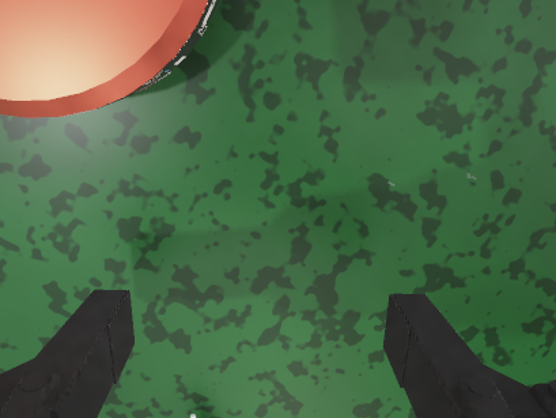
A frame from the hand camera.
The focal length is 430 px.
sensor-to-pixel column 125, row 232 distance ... 0.135 m.
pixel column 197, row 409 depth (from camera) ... 0.161 m.
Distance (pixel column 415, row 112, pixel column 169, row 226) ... 0.084 m.
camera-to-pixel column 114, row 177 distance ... 0.129 m.
